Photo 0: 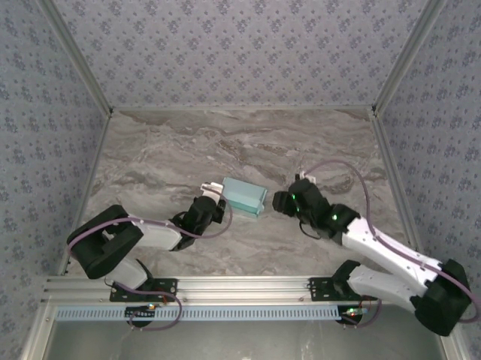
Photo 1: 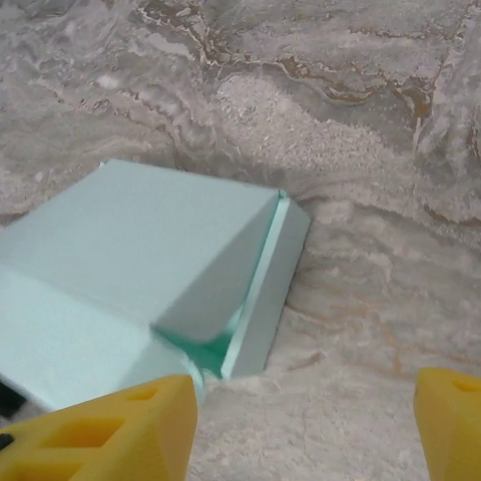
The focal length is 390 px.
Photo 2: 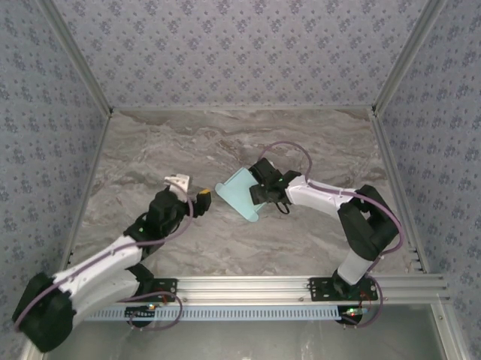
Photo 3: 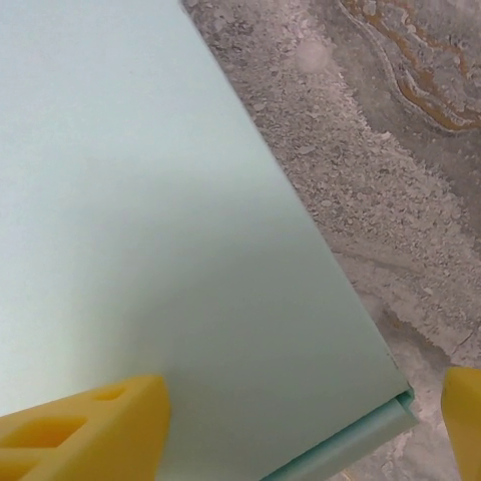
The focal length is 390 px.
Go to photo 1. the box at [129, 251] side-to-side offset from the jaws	8.5 cm left
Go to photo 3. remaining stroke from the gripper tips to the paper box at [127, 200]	2.2 cm
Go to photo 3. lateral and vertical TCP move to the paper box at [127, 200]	4.3 cm left / 4.0 cm up
